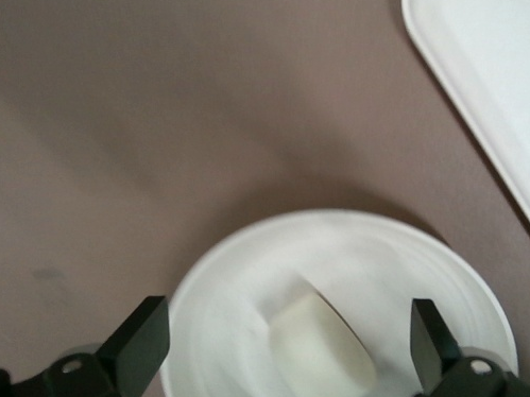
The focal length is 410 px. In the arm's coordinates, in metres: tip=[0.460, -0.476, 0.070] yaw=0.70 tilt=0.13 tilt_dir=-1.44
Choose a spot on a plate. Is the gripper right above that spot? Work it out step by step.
Plate: pixel (218, 331)
Spot straight below the gripper: (306, 251)
Gap right in the picture ≈ -0.054 m
Gap up in the picture ≈ -0.052 m
Picture right, in the arm's axes = (cos(yaw), sin(yaw)) = (cos(0.70), sin(0.70)) = (0.765, 0.644)
Picture up, in the arm's axes = (-sin(yaw), cos(yaw)) = (-0.644, 0.765)
Move = gap right · picture right + gap up · picture up = -0.054 · (0.765, 0.644) + (-0.052) · (-0.644, 0.765) = (-0.008, -0.075) m
New position = tip + move = (0.460, -0.476) + (-0.008, -0.075) = (0.452, -0.551) m
Distance to move = √((-0.008)² + (-0.075)²) = 0.075 m
Lined up (within 0.02 m)? 0.075 ≥ 0.02, so no
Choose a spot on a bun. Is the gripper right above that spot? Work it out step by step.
Bun: pixel (286, 345)
Spot straight below the gripper: (306, 251)
Gap right in the picture ≈ -0.013 m
Gap up in the picture ≈ -0.061 m
Picture right, in the arm's axes = (cos(yaw), sin(yaw)) = (cos(0.70), sin(0.70)) = (0.765, 0.644)
Picture up, in the arm's axes = (-sin(yaw), cos(yaw)) = (-0.644, 0.765)
Move = gap right · picture right + gap up · picture up = -0.013 · (0.765, 0.644) + (-0.061) · (-0.644, 0.765) = (0.029, -0.055) m
New position = tip + move = (0.460, -0.476) + (0.029, -0.055) = (0.489, -0.531) m
Distance to move = √(0.029² + (-0.055)²) = 0.062 m
Lined up (within 0.02 m)? 0.062 ≥ 0.02, so no
